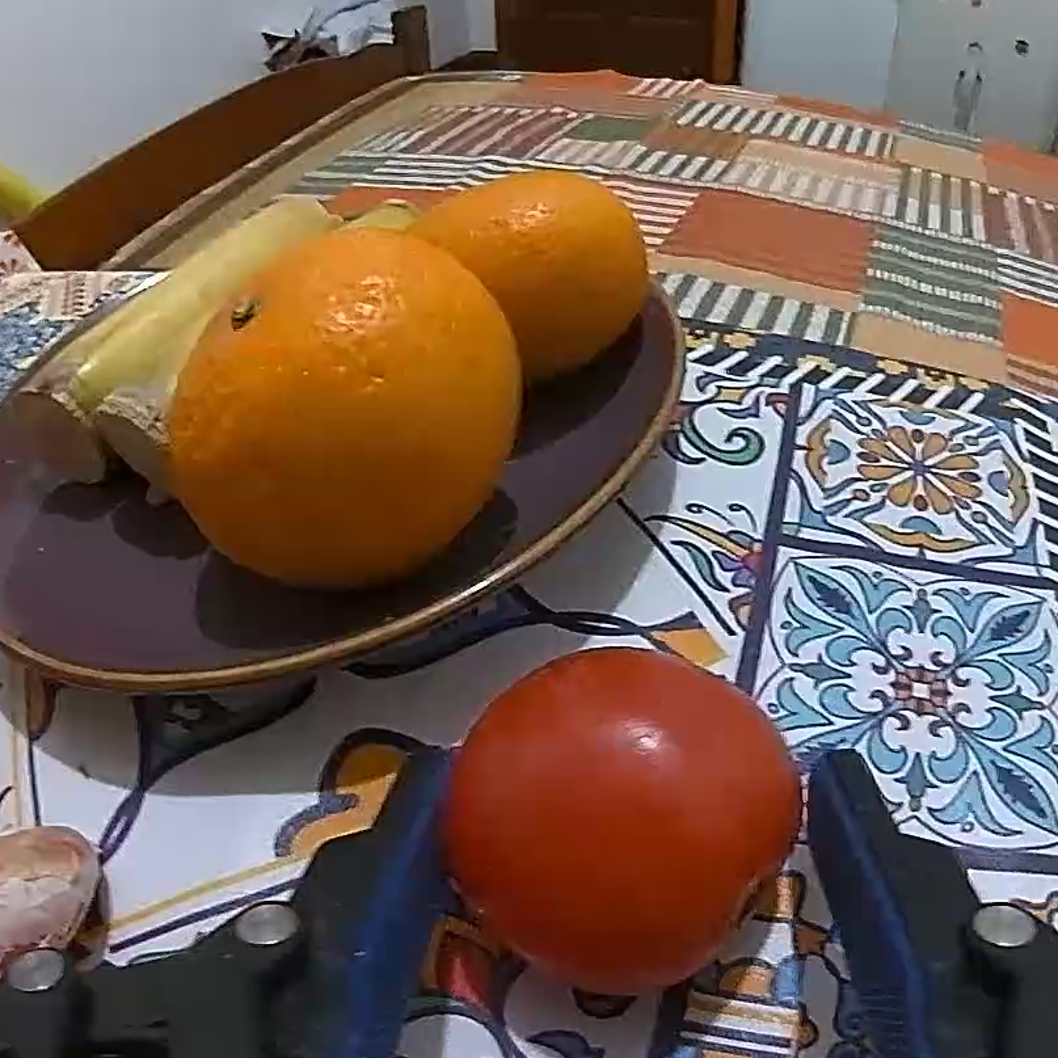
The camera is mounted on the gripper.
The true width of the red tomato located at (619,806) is 0.04 m.
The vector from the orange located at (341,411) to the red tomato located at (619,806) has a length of 0.07 m.
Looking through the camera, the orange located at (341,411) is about 0.11 m away.
